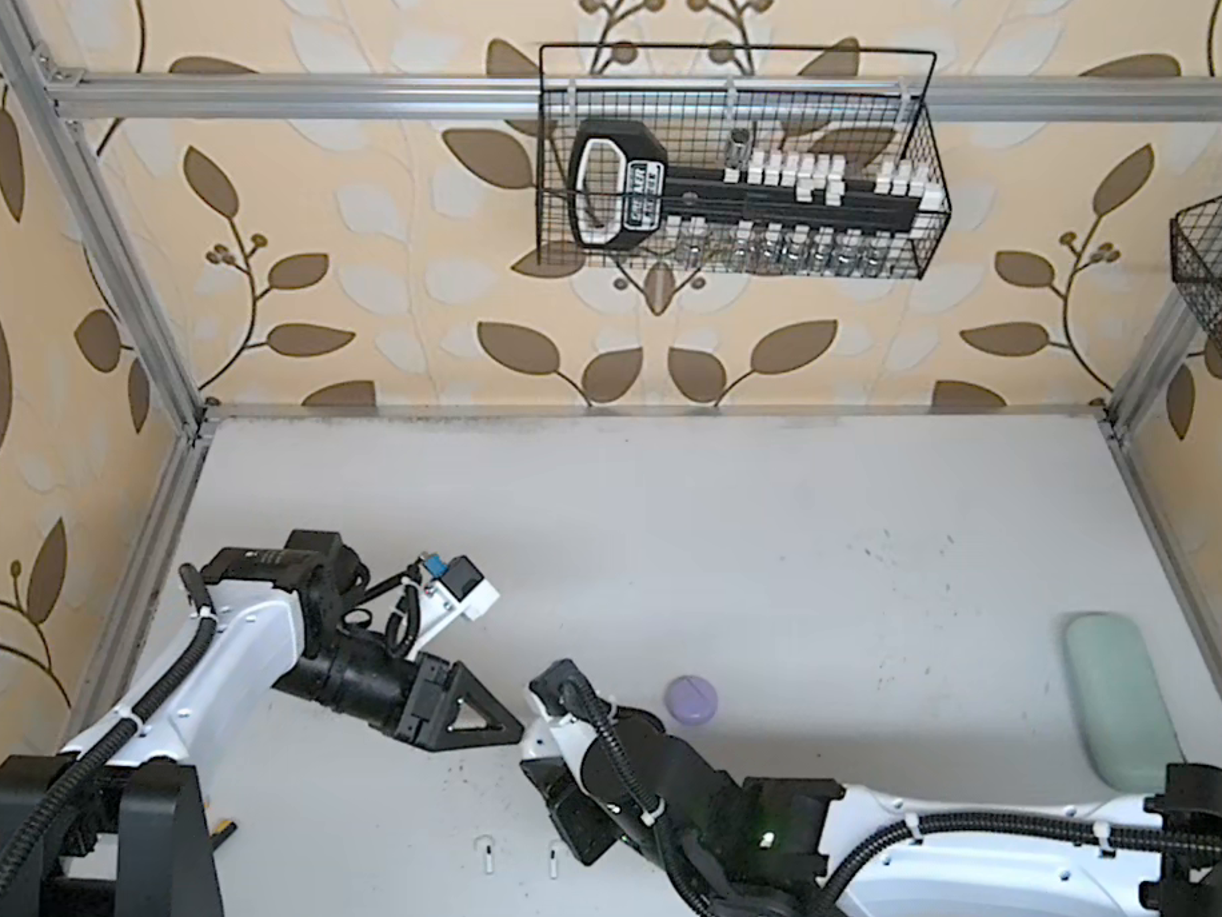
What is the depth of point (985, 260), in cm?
109.2
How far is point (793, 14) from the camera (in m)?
0.88
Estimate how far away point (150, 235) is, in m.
1.08
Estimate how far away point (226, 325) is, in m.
1.17
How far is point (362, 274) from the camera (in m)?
1.11
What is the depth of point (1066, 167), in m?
1.01
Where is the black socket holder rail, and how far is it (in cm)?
(623, 187), 84.5 cm
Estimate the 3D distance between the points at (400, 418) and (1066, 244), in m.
0.79
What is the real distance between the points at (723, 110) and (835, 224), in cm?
16.3
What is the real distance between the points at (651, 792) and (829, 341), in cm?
75.6
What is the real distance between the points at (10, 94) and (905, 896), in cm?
100.9
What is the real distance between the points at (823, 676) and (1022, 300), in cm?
51.0
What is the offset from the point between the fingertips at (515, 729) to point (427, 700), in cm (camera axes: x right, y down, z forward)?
-5.8, -3.6, -6.9
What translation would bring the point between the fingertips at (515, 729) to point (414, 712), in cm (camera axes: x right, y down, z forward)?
-6.7, -2.9, -7.5
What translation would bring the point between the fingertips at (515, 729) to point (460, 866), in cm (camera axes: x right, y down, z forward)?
-5.7, 14.5, 9.9
